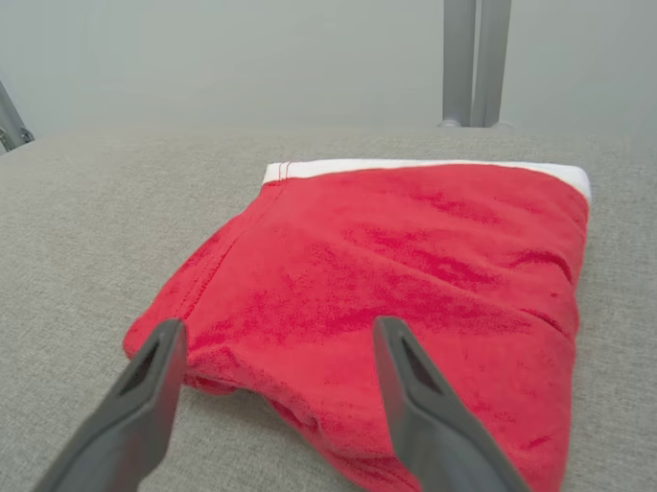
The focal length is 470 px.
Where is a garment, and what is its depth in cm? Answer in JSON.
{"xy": [427, 242], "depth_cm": 19.1}
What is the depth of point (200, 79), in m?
0.830
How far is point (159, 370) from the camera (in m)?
0.093
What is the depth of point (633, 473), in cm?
15.3
